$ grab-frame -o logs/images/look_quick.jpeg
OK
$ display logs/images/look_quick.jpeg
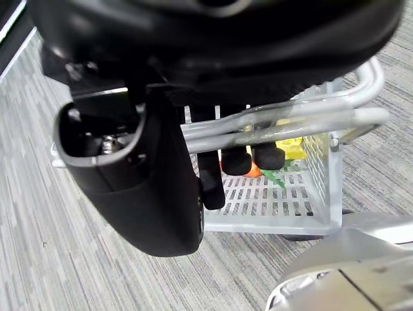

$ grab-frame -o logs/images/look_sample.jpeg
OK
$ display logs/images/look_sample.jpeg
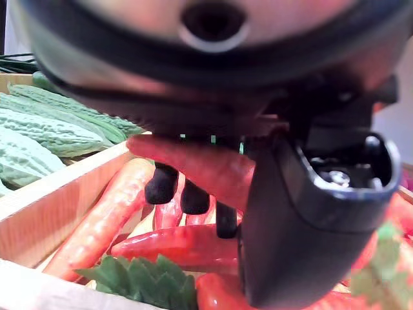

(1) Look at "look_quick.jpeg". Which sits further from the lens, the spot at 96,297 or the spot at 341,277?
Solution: The spot at 96,297
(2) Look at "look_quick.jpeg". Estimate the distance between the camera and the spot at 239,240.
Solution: 0.609 metres
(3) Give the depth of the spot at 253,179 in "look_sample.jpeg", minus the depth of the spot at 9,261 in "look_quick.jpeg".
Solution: -0.971 metres
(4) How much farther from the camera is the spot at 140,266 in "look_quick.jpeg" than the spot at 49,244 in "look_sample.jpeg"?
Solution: 0.598 metres
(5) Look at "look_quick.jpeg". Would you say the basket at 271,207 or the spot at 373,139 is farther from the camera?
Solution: The spot at 373,139
